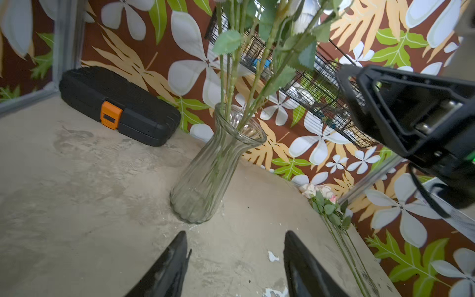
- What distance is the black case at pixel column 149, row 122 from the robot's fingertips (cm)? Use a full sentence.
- The straight-line distance between the gripper tips and the black case at pixel column 149, row 122 is 37.4 cm.
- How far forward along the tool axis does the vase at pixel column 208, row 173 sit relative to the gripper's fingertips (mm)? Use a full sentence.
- The along-axis distance from the fingertips to the vase at pixel column 208, row 173 works out to 169 mm.
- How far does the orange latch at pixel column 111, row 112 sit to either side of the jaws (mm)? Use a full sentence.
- Compared with the fingertips, the orange latch at pixel column 111, row 112 sits off to the side by 278 mm left.
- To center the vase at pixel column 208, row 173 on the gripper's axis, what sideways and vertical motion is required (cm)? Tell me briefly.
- The gripper should go 4.7 cm left and 7.7 cm down.
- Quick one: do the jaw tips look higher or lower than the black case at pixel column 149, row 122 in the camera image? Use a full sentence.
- In the camera image, the jaw tips appear lower than the black case at pixel column 149, row 122.
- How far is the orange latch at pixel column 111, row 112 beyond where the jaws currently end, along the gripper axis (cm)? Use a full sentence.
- In the pointing direction, the distance still to close between the jaws and the orange latch at pixel column 111, row 112 is 29.9 cm.
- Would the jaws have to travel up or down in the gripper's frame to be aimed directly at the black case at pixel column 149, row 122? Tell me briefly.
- Move down.
